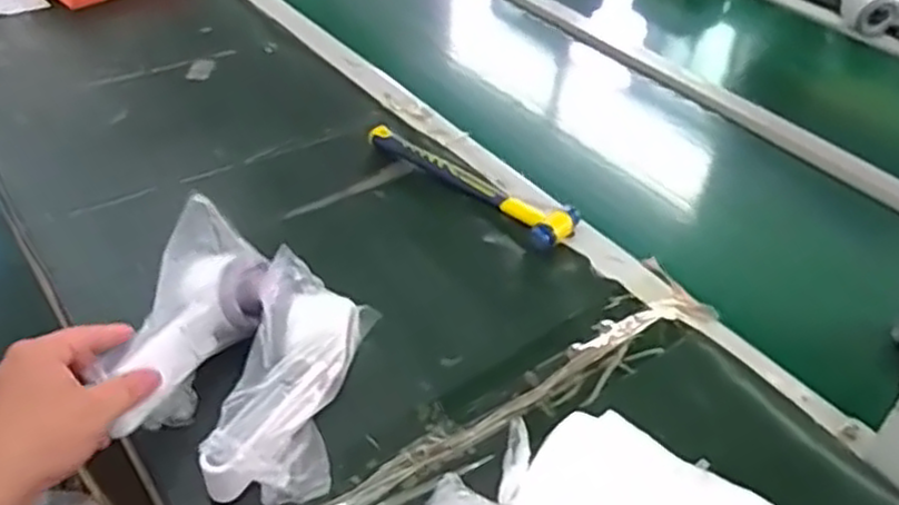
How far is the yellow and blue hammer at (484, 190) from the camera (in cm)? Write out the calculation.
Opposite edges: (369, 141), (574, 232)
Physical span parallel to the image plane ≈ 22.4 cm
Span in pixels = √((574 − 369)² + (232 − 141)²) = 224 px
Focal length ≈ 790 px
Distance from the camera = focal length × physical span / span in pixels = 790 × 22.4 / 224 = 79.0 cm
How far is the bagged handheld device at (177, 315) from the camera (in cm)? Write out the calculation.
Opposite edges: (237, 230), (113, 439)
Physical span parallel to the image plane ≈ 17.2 cm
Span in pixels = √((237 − 113)² + (439 − 230)²) = 243 px
Distance from the camera = focal length × physical span / span in pixels = 790 × 17.2 / 243 = 55.9 cm
